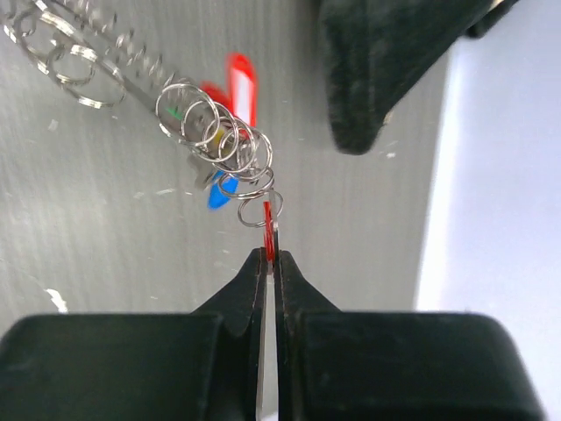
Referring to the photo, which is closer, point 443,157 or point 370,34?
point 370,34

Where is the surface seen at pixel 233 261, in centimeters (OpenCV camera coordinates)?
(-5.2, 5.9, 42.7)

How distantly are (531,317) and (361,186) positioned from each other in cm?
31.3

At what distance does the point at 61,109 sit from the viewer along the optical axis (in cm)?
29.7

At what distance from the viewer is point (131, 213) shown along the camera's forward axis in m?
0.350

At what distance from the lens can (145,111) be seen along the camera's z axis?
33.1 cm

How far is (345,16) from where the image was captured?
28.6cm

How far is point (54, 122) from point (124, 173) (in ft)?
0.235

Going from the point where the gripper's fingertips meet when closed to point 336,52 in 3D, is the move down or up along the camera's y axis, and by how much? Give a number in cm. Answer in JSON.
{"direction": "up", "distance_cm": 15.9}

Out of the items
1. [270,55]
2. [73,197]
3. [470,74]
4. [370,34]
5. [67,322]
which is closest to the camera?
[67,322]

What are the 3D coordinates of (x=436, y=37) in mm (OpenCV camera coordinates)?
(127, -140, 269)

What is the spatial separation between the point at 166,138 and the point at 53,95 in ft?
0.330

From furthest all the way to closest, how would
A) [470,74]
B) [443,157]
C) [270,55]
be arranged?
[443,157]
[470,74]
[270,55]

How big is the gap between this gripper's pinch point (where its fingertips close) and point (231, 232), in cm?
27.0

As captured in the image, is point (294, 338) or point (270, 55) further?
point (270, 55)

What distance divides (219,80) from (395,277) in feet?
1.435

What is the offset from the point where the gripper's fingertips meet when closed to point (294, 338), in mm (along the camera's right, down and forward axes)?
(4, -2, -106)

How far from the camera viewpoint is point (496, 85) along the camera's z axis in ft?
1.600

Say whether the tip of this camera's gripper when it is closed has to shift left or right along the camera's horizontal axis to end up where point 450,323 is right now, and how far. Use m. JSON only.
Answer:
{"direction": "right", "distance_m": 0.020}

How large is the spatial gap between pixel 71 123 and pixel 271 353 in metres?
0.291

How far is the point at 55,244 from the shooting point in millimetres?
324

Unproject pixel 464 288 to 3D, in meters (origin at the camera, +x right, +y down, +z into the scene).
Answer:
(0.323, 0.128, 0.586)

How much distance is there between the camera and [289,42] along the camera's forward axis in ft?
1.261

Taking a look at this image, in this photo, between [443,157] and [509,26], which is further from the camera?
[443,157]

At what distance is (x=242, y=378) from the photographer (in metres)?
0.058

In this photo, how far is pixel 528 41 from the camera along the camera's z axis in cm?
44.6
